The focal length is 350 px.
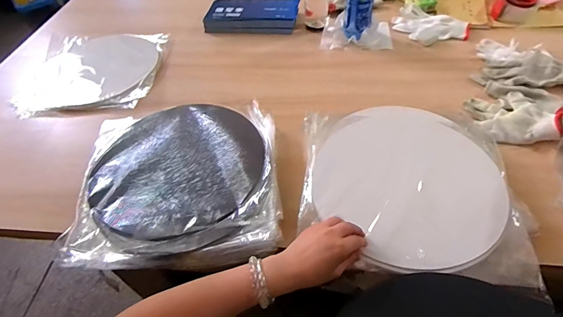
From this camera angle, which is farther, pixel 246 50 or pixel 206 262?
pixel 246 50

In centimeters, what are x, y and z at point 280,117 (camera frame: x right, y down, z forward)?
(-0.3, -8.7, 73.2)

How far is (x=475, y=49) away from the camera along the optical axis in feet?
2.742

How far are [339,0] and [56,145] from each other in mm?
854

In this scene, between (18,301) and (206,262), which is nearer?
(206,262)

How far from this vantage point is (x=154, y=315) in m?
0.392

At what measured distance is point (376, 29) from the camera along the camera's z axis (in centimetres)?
88.9

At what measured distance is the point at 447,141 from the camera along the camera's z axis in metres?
0.586

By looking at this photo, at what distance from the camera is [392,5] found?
101.9 centimetres

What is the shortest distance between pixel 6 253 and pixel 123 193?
1.247 meters

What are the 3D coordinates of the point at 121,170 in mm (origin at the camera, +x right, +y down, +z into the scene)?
(-274, 20, 598)

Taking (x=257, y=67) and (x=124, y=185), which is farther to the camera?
(x=257, y=67)

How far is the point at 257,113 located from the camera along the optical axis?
69.4 cm

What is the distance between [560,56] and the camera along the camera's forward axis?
2.575 ft

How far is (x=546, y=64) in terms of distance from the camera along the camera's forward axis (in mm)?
730

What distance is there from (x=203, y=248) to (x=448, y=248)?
0.345 metres

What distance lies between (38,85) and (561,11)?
54.52 inches

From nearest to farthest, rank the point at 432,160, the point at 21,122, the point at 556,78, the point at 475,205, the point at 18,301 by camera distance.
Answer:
the point at 475,205, the point at 432,160, the point at 556,78, the point at 21,122, the point at 18,301

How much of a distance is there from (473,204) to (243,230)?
345mm

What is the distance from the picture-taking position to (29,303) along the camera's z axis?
130.2cm

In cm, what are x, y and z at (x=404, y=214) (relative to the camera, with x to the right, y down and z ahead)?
(18.6, 8.5, 51.6)

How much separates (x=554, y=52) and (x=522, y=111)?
262mm

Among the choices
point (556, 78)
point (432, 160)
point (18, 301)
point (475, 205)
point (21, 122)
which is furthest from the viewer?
point (18, 301)
